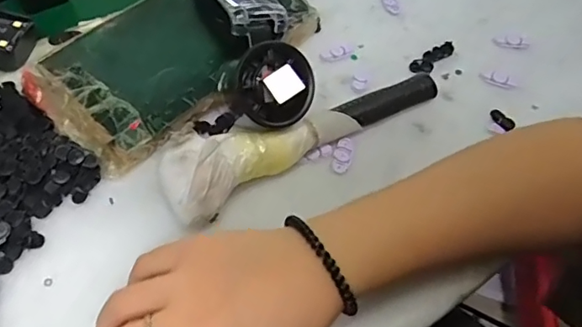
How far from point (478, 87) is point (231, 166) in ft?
0.759

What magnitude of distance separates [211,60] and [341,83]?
0.109m

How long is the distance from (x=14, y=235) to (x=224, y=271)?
144mm

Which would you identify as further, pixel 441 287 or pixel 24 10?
pixel 24 10

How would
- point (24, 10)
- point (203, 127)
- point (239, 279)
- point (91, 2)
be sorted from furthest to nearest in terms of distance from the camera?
point (91, 2), point (24, 10), point (203, 127), point (239, 279)

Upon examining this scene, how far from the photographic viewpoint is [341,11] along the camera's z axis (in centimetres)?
47.1

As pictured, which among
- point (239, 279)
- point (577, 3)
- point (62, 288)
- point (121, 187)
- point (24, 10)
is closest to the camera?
point (239, 279)

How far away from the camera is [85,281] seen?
0.317 m

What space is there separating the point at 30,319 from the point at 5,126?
13.8 cm

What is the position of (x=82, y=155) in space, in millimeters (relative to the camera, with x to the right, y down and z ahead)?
(-145, -6, 350)

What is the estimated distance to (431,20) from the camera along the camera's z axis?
48.2 cm

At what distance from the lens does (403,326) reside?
1.087 feet

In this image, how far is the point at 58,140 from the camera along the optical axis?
13.92 inches

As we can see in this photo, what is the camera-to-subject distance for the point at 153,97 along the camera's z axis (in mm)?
368

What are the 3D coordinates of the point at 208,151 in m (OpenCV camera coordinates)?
(-0.054, -0.008, 0.335)

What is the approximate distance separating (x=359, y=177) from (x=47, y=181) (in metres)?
0.217

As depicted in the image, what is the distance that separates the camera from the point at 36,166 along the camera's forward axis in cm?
33.8

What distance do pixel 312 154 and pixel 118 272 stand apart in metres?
0.156

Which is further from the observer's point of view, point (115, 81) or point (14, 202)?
point (115, 81)

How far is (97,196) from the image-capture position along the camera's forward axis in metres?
0.343

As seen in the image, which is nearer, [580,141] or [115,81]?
[580,141]

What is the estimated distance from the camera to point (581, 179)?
0.325 m

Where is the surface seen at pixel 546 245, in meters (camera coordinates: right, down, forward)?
(0.150, 0.047, 0.327)
